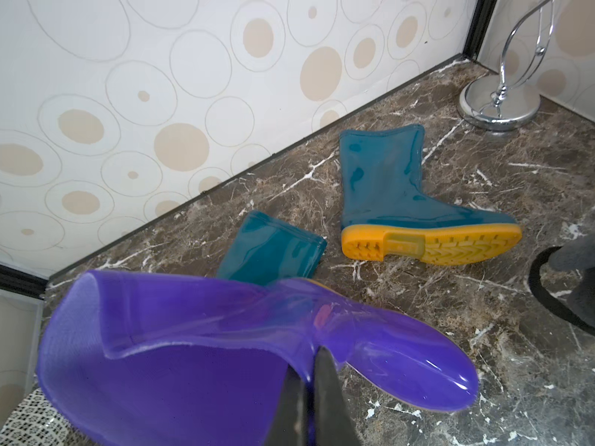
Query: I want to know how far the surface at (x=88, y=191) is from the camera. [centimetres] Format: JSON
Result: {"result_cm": 51.5}
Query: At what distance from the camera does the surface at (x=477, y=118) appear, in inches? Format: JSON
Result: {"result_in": 19.5}
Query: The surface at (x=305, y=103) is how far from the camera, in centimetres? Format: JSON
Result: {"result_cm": 58.4}
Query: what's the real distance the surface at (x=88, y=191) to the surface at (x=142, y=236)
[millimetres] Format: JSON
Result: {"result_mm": 125}
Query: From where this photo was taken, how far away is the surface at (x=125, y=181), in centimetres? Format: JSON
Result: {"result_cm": 53.4}
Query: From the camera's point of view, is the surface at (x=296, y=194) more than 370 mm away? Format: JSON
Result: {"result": true}
